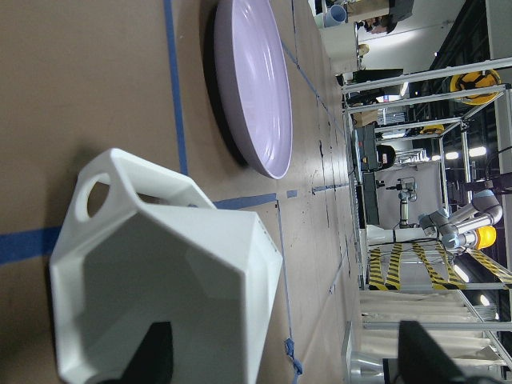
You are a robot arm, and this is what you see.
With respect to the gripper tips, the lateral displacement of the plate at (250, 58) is 0.021m left.
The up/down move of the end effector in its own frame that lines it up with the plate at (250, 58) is 0.177m up.
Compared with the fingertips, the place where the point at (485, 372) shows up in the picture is lower.
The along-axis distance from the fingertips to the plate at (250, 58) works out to 0.255m.
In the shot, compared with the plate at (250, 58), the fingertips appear lower.
